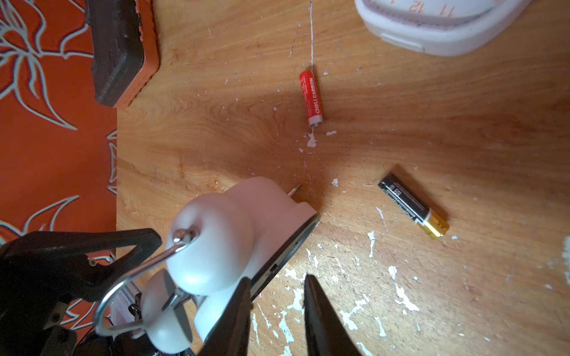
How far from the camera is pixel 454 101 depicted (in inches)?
5.33

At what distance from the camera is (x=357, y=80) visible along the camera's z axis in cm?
17.1

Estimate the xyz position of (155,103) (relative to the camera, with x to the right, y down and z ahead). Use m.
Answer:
(-0.242, -0.129, 0.391)

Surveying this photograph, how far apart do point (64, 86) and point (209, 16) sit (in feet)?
1.498

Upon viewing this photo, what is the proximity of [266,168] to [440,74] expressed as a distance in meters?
0.168

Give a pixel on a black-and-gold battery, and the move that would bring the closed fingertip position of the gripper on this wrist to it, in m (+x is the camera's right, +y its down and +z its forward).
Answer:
[413, 205], offset (0.094, -0.030, 0.044)

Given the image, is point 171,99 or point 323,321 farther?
point 171,99

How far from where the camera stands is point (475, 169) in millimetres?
130

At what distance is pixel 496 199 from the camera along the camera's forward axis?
0.125 metres

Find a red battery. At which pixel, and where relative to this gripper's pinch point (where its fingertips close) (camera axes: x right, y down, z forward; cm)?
[311,98], offset (2.9, -11.5, 8.8)

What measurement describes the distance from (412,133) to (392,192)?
0.045m

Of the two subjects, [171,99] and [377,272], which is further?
[171,99]

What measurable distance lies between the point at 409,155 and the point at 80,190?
725mm

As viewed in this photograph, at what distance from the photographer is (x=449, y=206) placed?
0.139m

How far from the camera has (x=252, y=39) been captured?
24.0cm

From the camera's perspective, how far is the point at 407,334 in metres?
0.156

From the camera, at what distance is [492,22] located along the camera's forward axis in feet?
0.322

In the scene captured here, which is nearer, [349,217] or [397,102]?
[397,102]

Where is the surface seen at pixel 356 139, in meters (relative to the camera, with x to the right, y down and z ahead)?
(0.067, -0.028, 0.174)
